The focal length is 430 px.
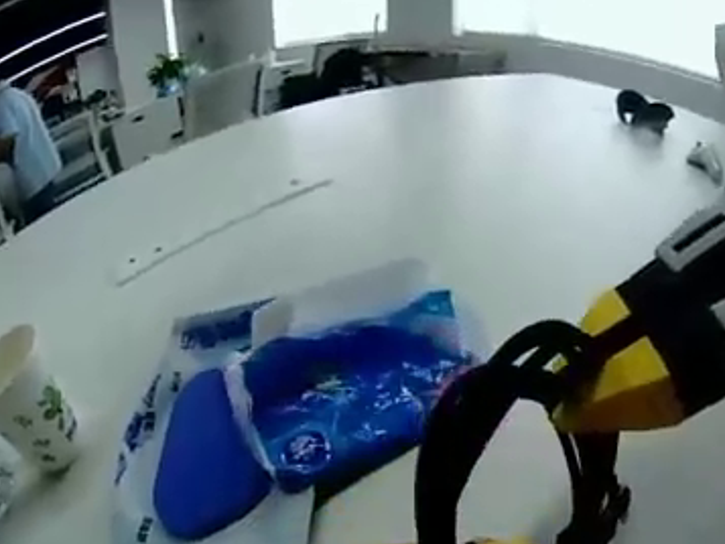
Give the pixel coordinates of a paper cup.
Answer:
[25,398]

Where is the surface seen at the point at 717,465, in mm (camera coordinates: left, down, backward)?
(-197, 99, -160)

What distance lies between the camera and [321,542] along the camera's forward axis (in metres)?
0.169

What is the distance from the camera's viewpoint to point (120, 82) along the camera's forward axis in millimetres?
4347

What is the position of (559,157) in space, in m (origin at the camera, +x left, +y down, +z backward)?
(-0.287, -0.186, -0.589)

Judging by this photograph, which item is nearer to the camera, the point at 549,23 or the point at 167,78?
the point at 549,23

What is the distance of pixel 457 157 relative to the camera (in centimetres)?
59.5

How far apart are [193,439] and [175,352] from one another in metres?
0.086

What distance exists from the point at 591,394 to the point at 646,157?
2.262ft

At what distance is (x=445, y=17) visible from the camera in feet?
8.028

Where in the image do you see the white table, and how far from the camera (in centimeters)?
[411, 167], 56.9 centimeters

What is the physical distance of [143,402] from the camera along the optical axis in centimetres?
25.3

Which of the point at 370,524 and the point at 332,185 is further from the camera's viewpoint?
the point at 332,185

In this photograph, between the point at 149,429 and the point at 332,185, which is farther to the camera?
the point at 332,185

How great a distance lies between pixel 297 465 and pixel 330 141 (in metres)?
0.638

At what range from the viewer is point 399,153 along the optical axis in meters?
0.629

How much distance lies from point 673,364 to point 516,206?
367mm

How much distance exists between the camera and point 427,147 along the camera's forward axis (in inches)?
25.47

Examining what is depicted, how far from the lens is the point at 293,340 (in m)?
0.214
